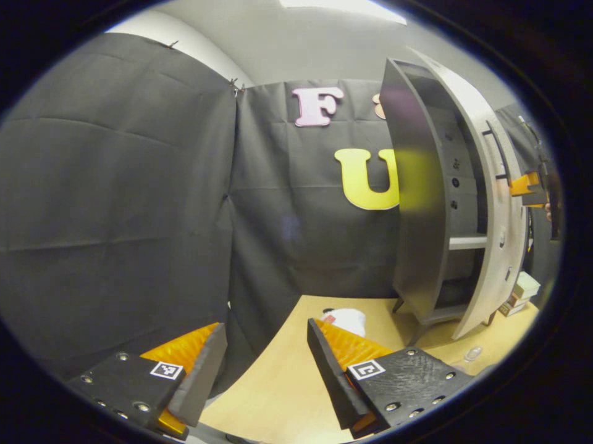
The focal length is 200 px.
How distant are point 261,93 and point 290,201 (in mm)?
572

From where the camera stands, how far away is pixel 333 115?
655 mm

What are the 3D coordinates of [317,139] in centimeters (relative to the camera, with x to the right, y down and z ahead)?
(8.8, -34.2, 66.8)

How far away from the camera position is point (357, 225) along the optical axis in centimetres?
66.4

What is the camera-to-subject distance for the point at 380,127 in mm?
623

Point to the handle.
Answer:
(498, 150)

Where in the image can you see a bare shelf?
[467,242]

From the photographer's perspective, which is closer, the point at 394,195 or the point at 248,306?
the point at 394,195

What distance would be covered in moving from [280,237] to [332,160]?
0.370 meters

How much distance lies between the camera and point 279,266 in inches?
28.93

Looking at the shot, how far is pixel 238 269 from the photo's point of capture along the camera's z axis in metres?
0.759

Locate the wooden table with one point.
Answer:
[280,382]

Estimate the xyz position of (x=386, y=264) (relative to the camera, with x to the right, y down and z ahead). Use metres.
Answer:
(0.329, 0.167, 0.643)

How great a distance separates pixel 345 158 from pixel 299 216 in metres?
0.288

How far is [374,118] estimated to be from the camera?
624 mm

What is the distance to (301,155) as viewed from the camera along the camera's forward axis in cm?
68.3

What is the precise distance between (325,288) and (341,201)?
1.196 ft

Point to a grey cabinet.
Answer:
(419, 203)

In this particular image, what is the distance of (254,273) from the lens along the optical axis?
0.744 metres
